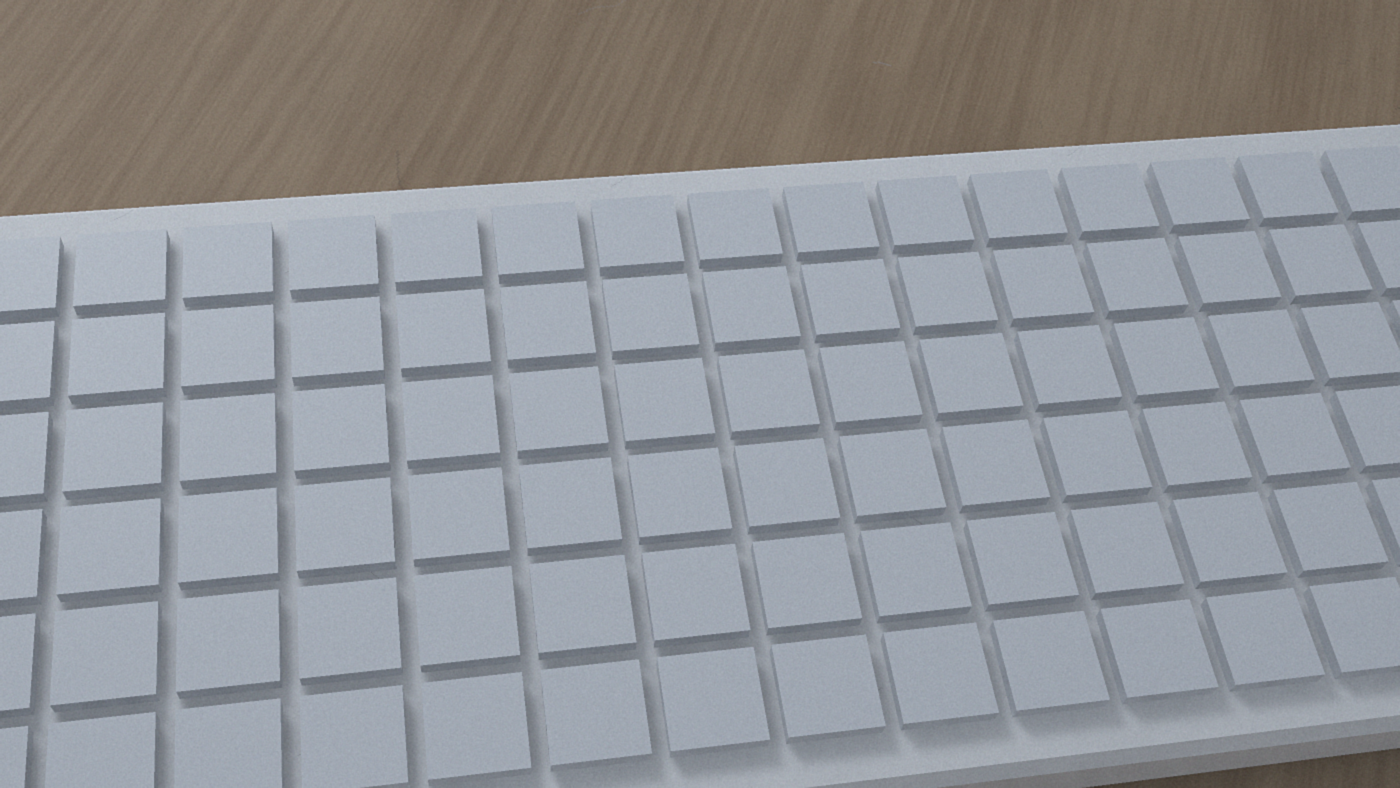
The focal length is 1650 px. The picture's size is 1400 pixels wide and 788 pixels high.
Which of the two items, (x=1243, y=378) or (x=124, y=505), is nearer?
(x=124, y=505)

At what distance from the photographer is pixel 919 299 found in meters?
0.311

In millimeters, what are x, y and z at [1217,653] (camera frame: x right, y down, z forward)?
(88, 44, 280)

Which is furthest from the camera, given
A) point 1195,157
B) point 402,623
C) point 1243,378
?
point 1195,157

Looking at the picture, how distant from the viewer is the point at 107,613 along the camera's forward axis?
0.265m

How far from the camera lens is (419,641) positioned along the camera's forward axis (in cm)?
26.6

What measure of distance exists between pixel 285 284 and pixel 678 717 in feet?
0.364

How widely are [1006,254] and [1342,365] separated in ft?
0.217

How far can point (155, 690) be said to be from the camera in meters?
0.259

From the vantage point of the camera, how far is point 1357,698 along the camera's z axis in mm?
278

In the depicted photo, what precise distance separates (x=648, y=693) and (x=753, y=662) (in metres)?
0.018

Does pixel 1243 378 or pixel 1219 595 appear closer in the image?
pixel 1219 595

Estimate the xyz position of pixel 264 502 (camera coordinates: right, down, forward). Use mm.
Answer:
(-73, 18, 277)

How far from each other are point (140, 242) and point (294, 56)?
0.068 metres

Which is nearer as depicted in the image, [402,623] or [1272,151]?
[402,623]

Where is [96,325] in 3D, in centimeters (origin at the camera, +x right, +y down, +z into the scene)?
(-10.7, -1.2, 29.3)

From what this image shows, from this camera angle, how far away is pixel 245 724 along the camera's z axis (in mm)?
257

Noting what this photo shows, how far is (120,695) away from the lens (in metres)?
0.258

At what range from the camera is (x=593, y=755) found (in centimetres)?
25.9

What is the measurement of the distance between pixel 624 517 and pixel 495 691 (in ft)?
0.129

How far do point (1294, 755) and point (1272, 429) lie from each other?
0.194 ft

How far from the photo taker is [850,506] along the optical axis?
0.289 meters

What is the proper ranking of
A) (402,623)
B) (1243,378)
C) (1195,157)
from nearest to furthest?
(402,623)
(1243,378)
(1195,157)
